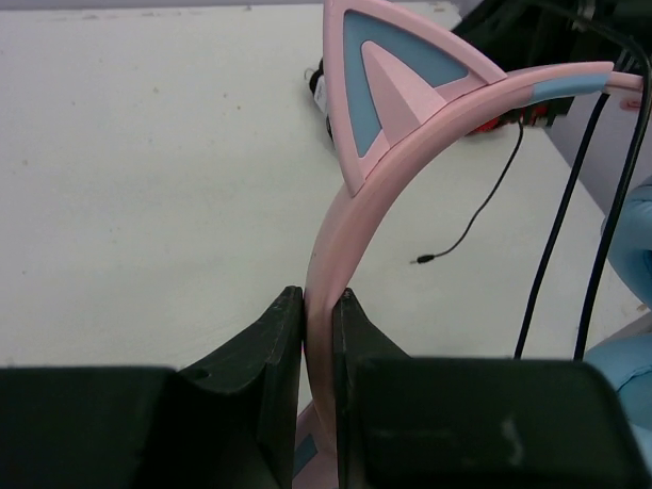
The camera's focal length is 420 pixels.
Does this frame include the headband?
yes
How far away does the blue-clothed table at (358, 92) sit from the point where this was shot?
This image doesn't seem to have a blue-clothed table in it.
